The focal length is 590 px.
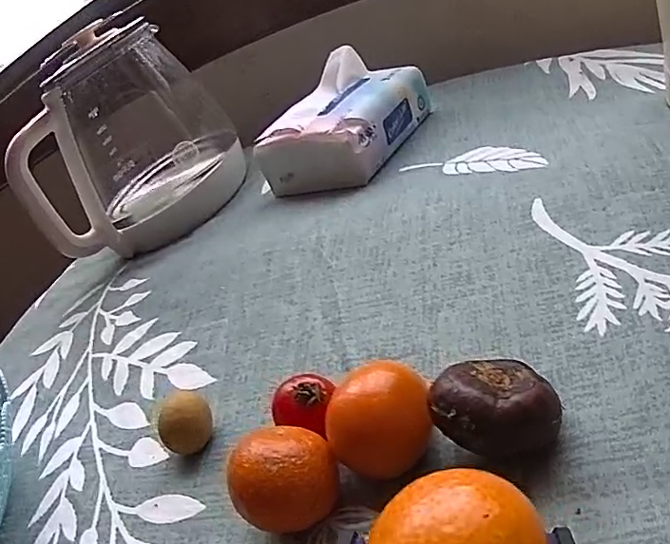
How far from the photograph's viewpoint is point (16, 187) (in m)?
0.44

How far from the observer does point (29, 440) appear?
33.7 cm

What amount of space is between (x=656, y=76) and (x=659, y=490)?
381 mm

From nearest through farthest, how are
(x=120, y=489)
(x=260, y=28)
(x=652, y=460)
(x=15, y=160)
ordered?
(x=652, y=460)
(x=120, y=489)
(x=15, y=160)
(x=260, y=28)

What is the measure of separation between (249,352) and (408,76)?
0.28 meters

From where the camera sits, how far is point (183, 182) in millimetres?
503

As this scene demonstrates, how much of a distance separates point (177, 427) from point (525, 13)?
538 mm

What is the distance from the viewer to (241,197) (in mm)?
511

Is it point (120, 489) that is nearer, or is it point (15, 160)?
point (120, 489)

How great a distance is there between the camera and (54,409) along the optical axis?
34.8cm

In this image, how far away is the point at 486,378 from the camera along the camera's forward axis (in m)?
0.18

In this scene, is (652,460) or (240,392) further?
(240,392)

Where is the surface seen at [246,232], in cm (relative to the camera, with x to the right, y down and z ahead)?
(-6.3, -3.0, 41.6)

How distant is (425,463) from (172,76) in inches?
16.52

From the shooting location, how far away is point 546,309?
233 millimetres

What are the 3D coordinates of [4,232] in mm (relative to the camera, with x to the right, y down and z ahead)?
(-539, -91, 845)

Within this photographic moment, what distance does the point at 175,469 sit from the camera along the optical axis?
0.25m

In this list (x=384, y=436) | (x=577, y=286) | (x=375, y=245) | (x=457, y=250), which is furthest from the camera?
(x=375, y=245)

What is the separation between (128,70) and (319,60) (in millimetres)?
246

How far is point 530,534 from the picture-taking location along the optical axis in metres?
0.09

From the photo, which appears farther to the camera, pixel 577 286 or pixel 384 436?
pixel 577 286

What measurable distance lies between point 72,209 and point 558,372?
0.77 m

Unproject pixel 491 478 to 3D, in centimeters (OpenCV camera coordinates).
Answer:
(2.9, 3.9, 10.4)
